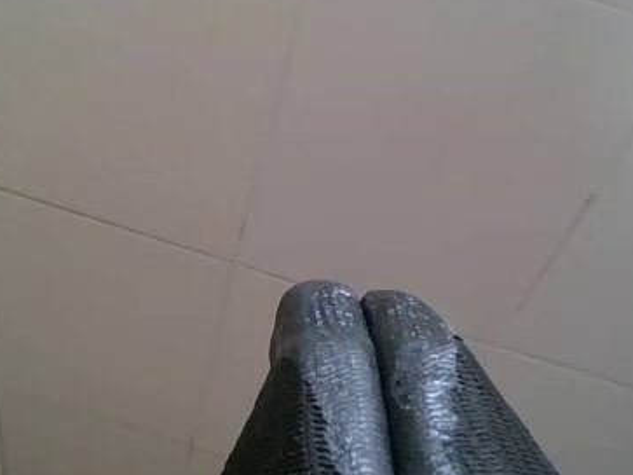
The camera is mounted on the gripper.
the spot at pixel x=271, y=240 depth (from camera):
0.477m
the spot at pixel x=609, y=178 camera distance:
0.397m
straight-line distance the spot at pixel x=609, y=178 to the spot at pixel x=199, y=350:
0.330m
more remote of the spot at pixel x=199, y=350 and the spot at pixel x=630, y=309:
The spot at pixel x=199, y=350
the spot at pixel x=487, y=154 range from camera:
0.402m
